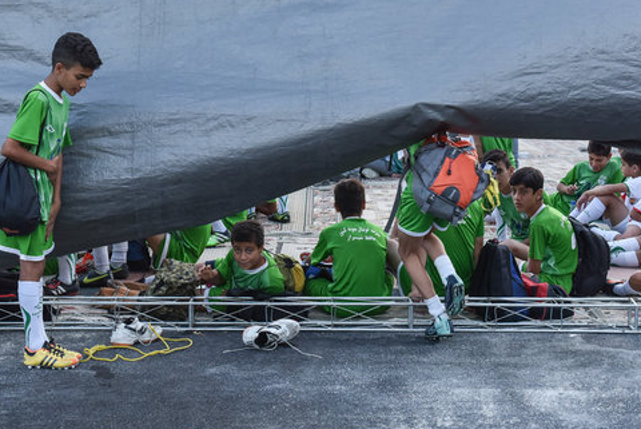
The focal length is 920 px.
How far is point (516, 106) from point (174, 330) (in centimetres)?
290

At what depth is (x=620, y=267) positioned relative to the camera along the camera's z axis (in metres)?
7.84

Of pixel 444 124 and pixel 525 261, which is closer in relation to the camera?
pixel 444 124

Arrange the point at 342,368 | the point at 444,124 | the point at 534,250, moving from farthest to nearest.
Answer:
the point at 534,250 > the point at 342,368 > the point at 444,124

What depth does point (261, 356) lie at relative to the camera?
583cm

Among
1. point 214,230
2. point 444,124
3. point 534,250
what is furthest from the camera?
point 214,230

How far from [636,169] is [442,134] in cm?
375

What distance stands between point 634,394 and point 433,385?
3.74 feet

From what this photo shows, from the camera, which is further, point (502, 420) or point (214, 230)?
point (214, 230)

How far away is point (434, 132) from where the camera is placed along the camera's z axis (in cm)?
469

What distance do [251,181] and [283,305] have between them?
1751 millimetres

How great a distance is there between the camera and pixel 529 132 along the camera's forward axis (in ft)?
15.4

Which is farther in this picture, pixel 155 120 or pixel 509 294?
pixel 509 294

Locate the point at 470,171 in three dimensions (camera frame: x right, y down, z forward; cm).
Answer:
(87, -25, 535)

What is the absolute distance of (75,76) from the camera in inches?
186

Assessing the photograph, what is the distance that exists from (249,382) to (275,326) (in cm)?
57

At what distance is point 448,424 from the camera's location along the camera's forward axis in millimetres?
4919

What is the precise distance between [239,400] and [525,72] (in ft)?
7.80

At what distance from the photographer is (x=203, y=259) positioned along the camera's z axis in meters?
8.25

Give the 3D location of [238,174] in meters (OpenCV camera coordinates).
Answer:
(-0.42, -0.21, 4.71)

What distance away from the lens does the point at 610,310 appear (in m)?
6.82

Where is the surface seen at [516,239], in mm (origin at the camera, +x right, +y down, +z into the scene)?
(1679, 217, 7934)

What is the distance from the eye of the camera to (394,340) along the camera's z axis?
6128 mm
